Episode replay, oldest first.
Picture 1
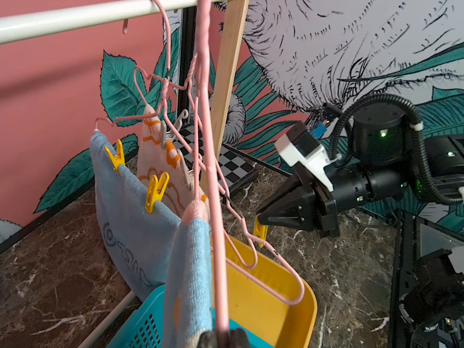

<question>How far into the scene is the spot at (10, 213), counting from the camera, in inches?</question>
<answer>Roughly 21.9 inches.</answer>
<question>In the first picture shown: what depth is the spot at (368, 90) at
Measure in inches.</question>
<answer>Roughly 28.9 inches.</answer>
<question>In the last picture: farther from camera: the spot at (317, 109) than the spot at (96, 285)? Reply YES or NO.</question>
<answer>YES.</answer>
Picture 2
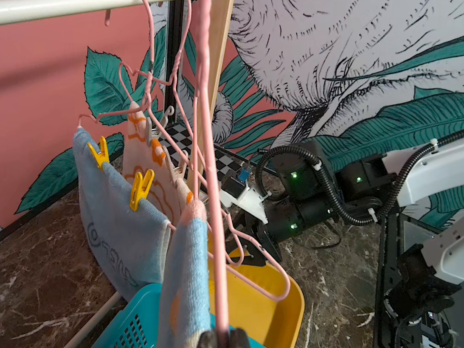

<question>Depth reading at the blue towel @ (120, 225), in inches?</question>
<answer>Roughly 16.5 inches.</answer>
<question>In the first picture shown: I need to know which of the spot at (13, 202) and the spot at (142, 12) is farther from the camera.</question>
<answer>The spot at (13, 202).</answer>
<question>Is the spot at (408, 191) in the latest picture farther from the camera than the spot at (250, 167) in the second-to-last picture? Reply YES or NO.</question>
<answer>NO.</answer>
